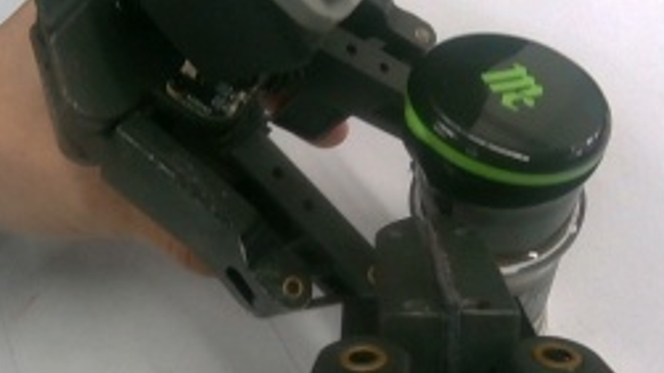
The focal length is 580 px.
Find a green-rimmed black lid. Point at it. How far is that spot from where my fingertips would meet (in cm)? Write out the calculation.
Where the fingertips would meet: at (417, 265), depth ≈ 11.2 cm
Green-rimmed black lid: at (506, 109), depth ≈ 10.7 cm
Ahead = object depth - fingertip depth = 10.7 - 11.2 = -0.5 cm
Right of the fingertips ≈ 1.6 cm
Down from the fingertips ≈ -2.9 cm
Total distance = √(ahead² + right² + down²) = √((-0.5)² + 1.6² + (-2.9)²) = 3.3 cm
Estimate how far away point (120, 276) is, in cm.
23.2
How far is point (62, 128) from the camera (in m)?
0.121
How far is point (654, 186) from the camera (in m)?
0.225
